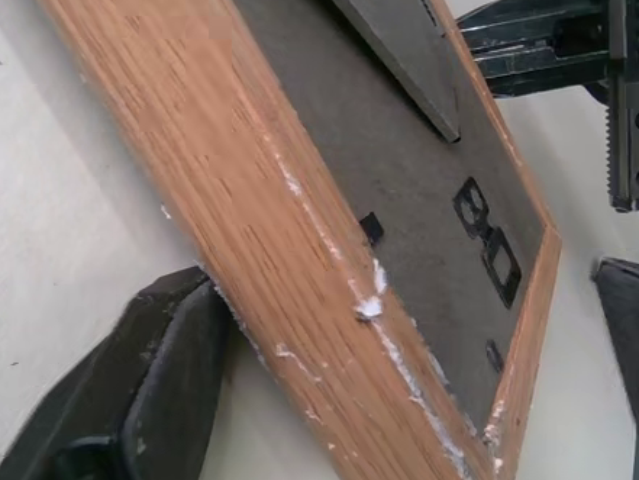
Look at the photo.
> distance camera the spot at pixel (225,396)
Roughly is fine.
approximately 10 centimetres
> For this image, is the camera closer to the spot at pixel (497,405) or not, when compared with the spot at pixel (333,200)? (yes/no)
no
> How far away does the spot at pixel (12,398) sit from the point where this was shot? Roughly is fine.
approximately 8 centimetres
